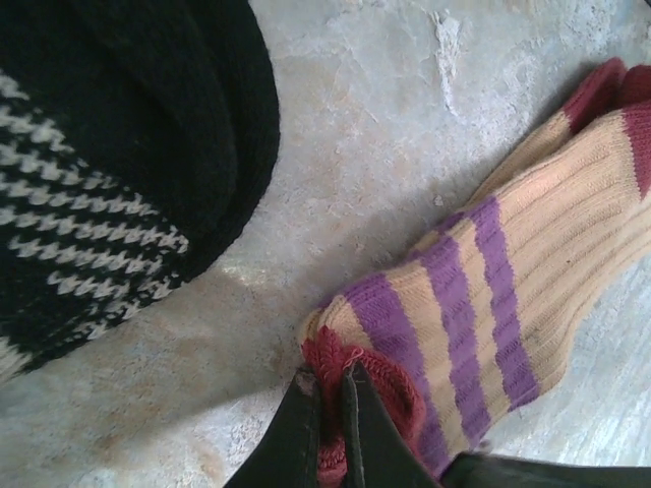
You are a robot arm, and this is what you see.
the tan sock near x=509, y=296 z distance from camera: 13.3 cm.
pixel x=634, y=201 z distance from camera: 14.9 cm.
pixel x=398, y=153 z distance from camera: 10.3 cm.
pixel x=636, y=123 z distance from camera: 13.4 cm.
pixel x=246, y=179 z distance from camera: 6.4 cm.
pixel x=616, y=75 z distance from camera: 13.8 cm.
